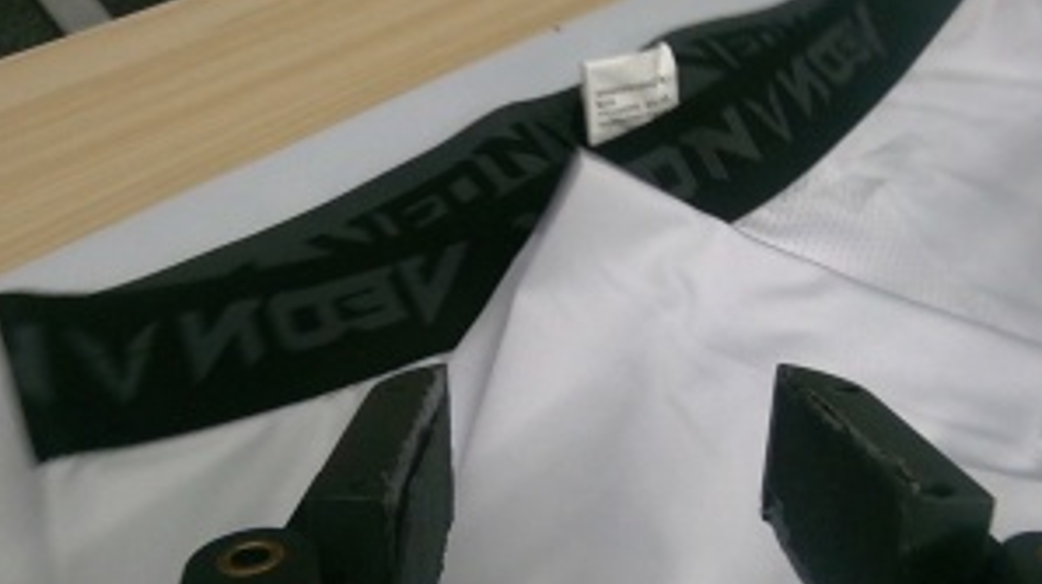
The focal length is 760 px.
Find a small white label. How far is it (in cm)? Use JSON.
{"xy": [631, 85], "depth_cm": 20.8}
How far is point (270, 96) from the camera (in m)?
0.242
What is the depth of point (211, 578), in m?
0.065
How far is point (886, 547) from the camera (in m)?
0.071
